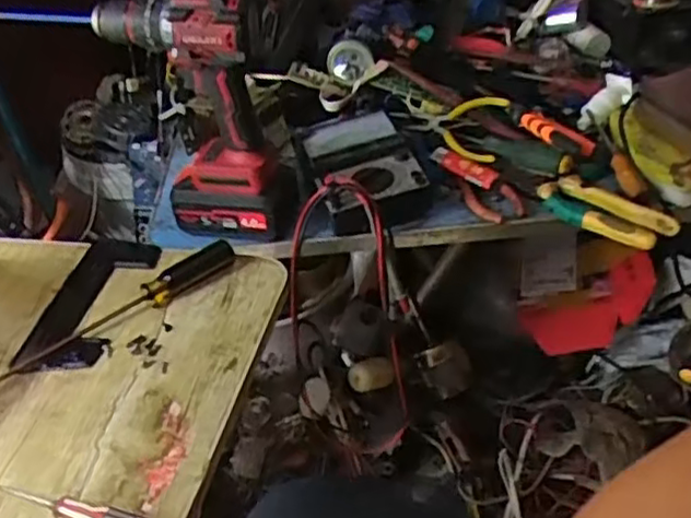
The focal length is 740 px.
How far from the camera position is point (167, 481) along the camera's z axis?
55.0 centimetres

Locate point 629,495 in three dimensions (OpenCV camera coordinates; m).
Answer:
(0.144, 0.120, 0.380)

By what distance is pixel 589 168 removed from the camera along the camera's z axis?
81.6 cm

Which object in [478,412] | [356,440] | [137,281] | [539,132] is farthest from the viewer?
[478,412]

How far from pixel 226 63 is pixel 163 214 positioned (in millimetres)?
228

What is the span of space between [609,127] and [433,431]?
0.440 m

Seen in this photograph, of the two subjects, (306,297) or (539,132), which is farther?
(306,297)

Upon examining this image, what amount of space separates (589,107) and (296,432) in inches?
22.11

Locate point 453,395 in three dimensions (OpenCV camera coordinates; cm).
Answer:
(14.6, 18.4, 100.5)

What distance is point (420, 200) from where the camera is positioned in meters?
0.775

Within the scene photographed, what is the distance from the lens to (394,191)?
761 millimetres

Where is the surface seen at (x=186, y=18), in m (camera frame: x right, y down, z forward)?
(-0.144, -0.219, 0.663)

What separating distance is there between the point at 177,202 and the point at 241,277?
0.127 meters

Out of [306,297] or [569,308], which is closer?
[569,308]

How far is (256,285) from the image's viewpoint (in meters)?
0.710

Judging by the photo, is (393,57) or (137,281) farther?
(393,57)

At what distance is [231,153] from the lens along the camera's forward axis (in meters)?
0.745

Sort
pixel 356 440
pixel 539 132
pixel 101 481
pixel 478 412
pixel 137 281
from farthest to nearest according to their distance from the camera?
pixel 478 412
pixel 356 440
pixel 539 132
pixel 137 281
pixel 101 481

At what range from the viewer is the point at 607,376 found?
106.6 cm

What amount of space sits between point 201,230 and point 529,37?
1.936 feet

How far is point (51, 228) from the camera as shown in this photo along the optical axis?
113.2 cm

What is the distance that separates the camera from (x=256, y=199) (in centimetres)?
75.7

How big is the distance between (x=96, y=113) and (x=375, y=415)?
2.207ft
